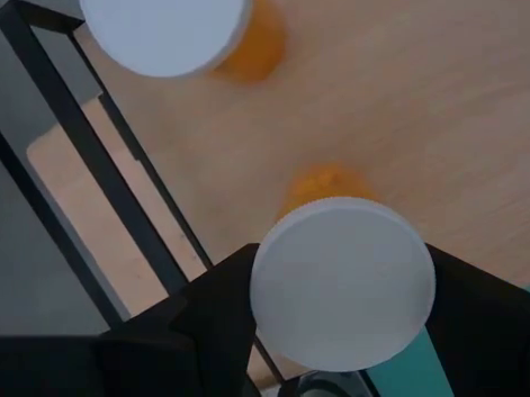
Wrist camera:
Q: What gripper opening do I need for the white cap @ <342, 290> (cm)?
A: For the white cap @ <342, 290>, the width is 4.3 cm.
